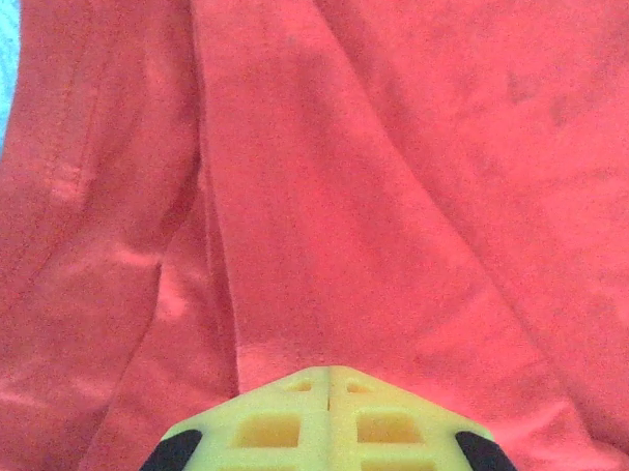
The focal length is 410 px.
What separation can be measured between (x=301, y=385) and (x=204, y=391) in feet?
0.206

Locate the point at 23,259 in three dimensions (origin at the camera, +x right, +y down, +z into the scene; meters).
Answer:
(-0.093, 0.008, 0.131)

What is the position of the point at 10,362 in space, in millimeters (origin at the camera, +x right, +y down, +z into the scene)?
(-99, 41, 132)

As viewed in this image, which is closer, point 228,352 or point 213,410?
point 213,410

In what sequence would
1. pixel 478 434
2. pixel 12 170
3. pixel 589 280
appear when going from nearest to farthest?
pixel 478 434 < pixel 12 170 < pixel 589 280

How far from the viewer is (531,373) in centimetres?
13.8

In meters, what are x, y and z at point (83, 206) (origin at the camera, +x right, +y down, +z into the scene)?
(-0.074, -0.009, 0.131)

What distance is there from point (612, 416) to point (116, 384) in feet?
0.599

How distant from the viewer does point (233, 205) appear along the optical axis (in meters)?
0.127

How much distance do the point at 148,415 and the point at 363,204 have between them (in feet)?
0.317

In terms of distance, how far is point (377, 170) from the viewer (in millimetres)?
130

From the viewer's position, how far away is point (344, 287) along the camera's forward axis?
0.427 ft

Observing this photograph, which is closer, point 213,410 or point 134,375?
point 213,410

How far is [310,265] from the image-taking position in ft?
0.422

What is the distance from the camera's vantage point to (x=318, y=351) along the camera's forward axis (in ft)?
0.422

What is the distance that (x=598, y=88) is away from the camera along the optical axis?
145mm

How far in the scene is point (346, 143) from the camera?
0.424ft

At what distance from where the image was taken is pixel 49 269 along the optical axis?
0.132 metres

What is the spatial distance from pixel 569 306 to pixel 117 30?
0.184 m

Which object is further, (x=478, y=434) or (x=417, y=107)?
(x=417, y=107)

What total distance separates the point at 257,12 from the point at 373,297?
0.098 m

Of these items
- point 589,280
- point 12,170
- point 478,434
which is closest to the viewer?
point 478,434

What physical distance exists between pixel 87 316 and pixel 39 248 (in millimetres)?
26
